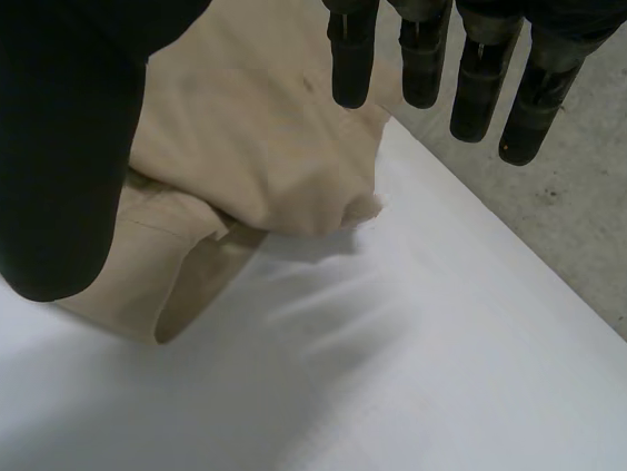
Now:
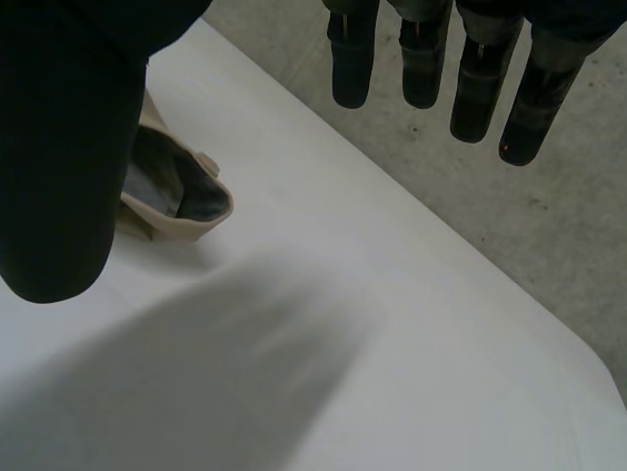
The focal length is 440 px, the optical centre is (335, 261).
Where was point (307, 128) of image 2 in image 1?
[440, 184]
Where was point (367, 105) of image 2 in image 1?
[503, 164]
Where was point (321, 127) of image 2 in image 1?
[453, 183]
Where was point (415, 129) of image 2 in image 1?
[553, 193]
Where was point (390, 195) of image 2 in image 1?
[521, 260]
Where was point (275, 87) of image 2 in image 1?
[410, 141]
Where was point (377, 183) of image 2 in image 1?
[507, 245]
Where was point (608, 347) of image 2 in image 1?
out of view
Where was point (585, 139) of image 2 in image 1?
out of view
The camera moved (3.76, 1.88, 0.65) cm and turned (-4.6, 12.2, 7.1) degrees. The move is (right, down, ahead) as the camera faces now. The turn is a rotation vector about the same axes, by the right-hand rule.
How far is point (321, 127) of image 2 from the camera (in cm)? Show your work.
Same point in image 1: (453, 183)
Lens distortion: small
Without the rotation = (453, 183) rotated by (4.6, -12.2, -7.1) degrees = (346, 141)
Parallax in x = 346 − 321 = 25 px
Pixels from centre = 346 − 335 = 11 px
Depth = (focal length × move right − pixels from centre × move ahead) ÷ parallax = (440 × 3.76 − 11 × 0.65) ÷ 25 = (1654.4 − 7.15) ÷ 25 = 1647.25 ÷ 25 = 65.9 cm
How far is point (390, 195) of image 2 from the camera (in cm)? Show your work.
Same point in image 1: (521, 260)
Lens distortion: small
Without the rotation = (521, 260) rotated by (4.6, -12.2, -7.1) degrees = (416, 210)
Parallax in x = 416 − 390 = 26 px
Pixels from centre = 416 − 335 = 81 px
Depth = (focal length × move right − pixels from centre × move ahead) ÷ parallax = (440 × 3.76 − 81 × 0.65) ÷ 26 = (1654.4 − 52.65) ÷ 26 = 1601.75 ÷ 26 = 61.6 cm
